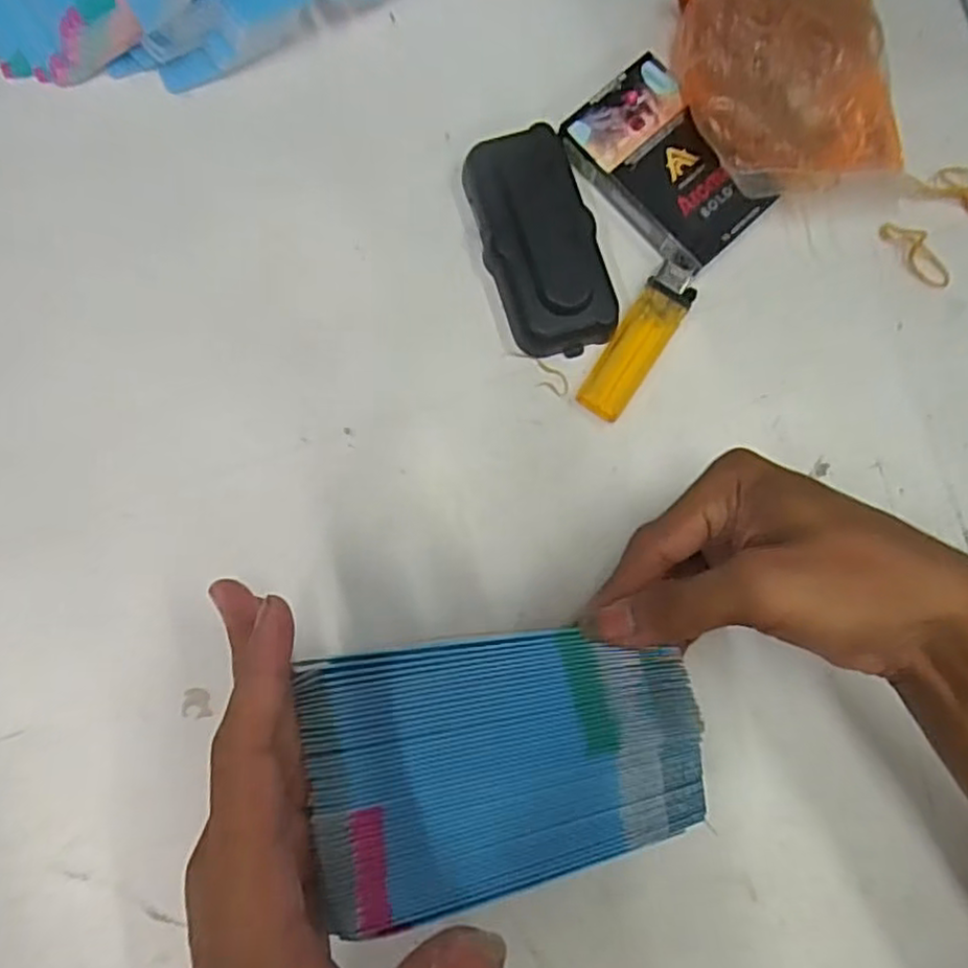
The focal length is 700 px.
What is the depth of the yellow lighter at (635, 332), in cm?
33.8
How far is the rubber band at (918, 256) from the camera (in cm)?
35.5
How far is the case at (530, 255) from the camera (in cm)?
33.5
